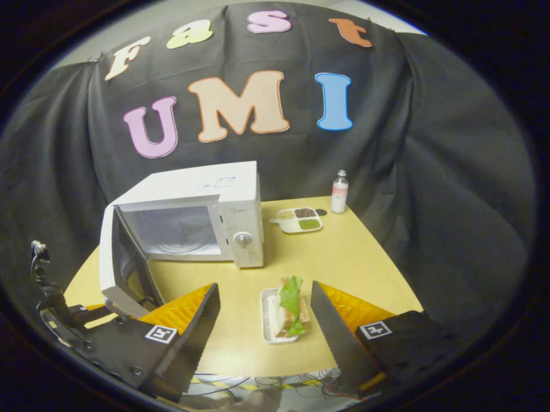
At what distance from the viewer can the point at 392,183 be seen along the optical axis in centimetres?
87.4

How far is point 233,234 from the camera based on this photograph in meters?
0.43

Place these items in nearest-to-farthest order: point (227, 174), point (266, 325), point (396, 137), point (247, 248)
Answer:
1. point (266, 325)
2. point (247, 248)
3. point (227, 174)
4. point (396, 137)

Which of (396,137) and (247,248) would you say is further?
(396,137)

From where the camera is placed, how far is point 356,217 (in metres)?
0.73

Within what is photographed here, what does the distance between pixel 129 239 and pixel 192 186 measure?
0.29 metres

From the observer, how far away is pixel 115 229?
0.34 m

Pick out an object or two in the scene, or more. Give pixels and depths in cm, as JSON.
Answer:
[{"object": "microwave", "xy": [216, 217], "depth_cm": 43.8}, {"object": "sandwich", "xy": [290, 306], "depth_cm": 26.2}, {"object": "tabletop", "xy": [354, 263], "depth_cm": 50.1}]

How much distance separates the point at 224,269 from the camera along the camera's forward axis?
50.3 cm

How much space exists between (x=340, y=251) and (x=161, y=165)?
0.83 m

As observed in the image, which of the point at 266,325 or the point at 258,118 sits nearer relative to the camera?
the point at 266,325

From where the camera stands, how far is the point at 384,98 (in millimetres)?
586

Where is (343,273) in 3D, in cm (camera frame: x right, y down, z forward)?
(19.9, 21.4, 47.1)

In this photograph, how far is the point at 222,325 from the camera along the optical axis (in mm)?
330

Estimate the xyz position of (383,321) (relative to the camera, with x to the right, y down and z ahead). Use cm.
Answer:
(6.1, 6.9, 6.7)

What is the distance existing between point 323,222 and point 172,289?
59.4 cm

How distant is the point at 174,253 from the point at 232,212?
11.34 inches

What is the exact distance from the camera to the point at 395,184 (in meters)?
0.87
